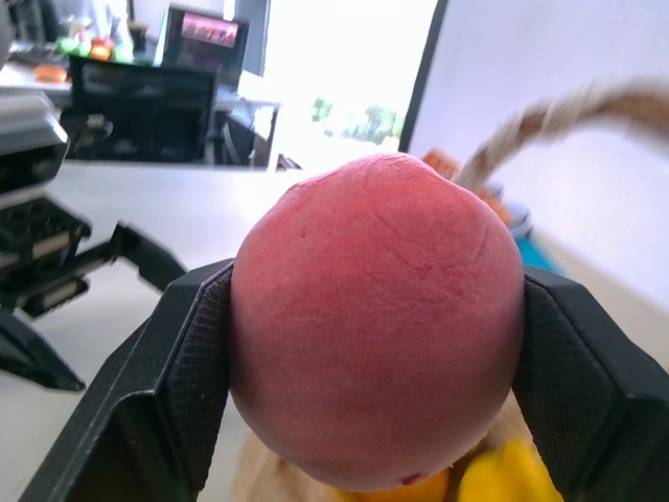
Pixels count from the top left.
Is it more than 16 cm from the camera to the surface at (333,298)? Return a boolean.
false

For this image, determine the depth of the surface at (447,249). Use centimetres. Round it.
8 cm or so.

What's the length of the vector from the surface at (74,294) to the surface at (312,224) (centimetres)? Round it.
Looks like 20 cm.

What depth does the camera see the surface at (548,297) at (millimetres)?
Depth: 74 mm.

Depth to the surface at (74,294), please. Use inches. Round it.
That's 9 in.

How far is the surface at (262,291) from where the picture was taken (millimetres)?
The camera is 77 mm from the surface at (262,291).

